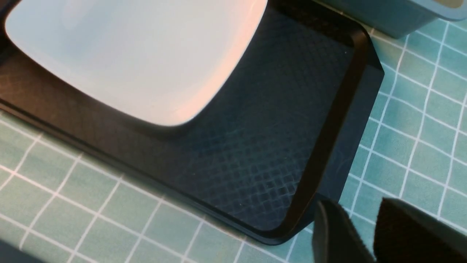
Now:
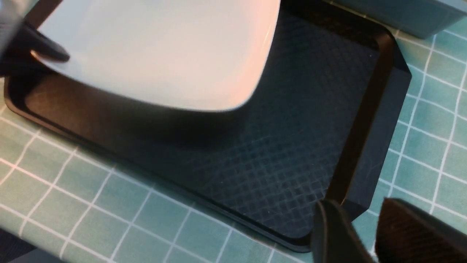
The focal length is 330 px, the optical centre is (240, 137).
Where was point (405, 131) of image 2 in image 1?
[376, 128]
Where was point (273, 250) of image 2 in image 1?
[242, 243]
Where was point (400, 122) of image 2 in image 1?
[371, 119]
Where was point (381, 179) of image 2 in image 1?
[351, 174]
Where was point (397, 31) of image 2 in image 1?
[372, 30]
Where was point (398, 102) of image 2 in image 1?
[370, 99]
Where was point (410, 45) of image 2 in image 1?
[384, 43]
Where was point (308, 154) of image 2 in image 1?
[281, 147]
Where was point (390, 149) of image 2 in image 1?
[361, 145]
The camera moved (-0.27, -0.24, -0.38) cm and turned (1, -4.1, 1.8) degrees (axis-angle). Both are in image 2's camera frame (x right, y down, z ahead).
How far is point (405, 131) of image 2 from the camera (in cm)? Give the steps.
Same point in image 1: (376, 128)
Lens distortion: small
Corrected for the turn = (376, 128) rotated by (-1, 4.1, -1.8) degrees = (404, 129)
Shift in y = 129 - 131 = -2 px, too small to triangulate
Depth by eye ~ 39.9 cm
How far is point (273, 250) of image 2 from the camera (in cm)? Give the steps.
Same point in image 1: (242, 243)
Lens distortion: small
Corrected for the turn = (242, 243) rotated by (-1, 4.1, -1.8) degrees = (269, 249)
Shift in x = 269 - 273 = -4 px, too small to triangulate
Depth by eye ~ 34.5 cm
